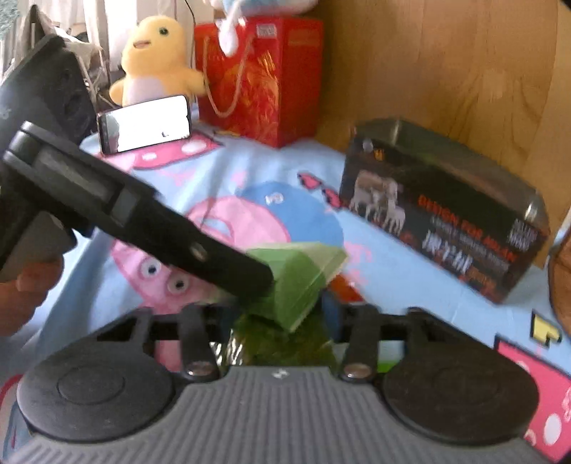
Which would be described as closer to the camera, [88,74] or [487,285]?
[487,285]

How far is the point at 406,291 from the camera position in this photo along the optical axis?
7.04 inches

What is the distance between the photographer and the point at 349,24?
0.287m

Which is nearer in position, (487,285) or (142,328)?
(142,328)

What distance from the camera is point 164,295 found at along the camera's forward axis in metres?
0.168

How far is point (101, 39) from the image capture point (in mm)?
592

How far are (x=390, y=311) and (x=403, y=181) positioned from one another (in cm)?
10.5

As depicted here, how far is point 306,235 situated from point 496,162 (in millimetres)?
262

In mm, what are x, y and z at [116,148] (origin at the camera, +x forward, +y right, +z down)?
(352, -256, -127)

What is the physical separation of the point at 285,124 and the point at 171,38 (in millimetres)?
230

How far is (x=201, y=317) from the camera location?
0.081m

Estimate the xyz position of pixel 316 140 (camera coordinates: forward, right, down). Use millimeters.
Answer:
(395, 59, -135)

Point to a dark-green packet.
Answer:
(286, 343)

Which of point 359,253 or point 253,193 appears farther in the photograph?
point 253,193

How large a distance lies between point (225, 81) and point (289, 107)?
0.114 metres

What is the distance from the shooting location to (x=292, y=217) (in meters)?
0.239

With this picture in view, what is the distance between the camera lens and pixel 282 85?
311mm

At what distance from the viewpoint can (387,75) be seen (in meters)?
0.295
